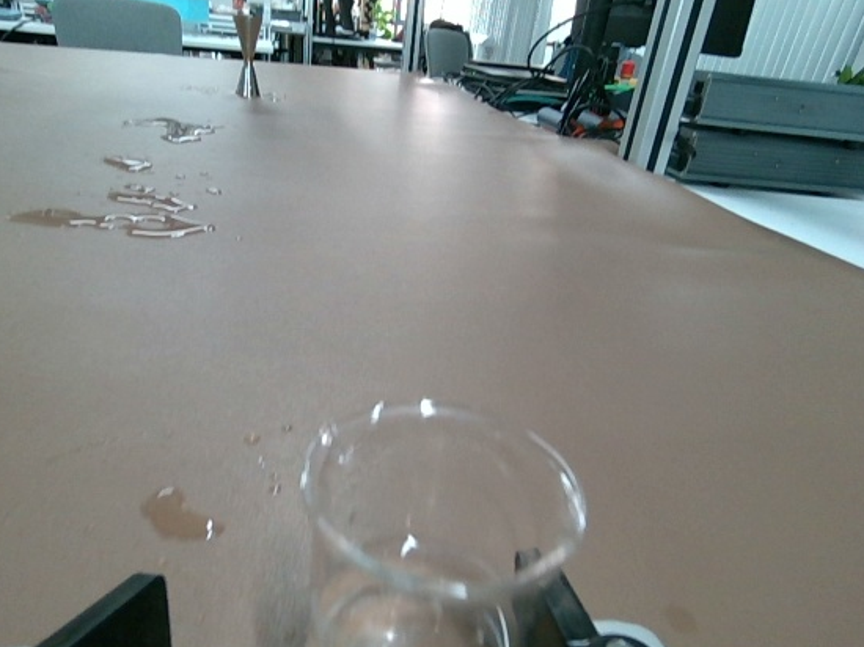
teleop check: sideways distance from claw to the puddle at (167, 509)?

left 5.3 cm

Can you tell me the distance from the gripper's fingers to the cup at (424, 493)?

4.0 cm

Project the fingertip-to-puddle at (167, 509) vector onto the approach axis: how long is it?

1.6 cm

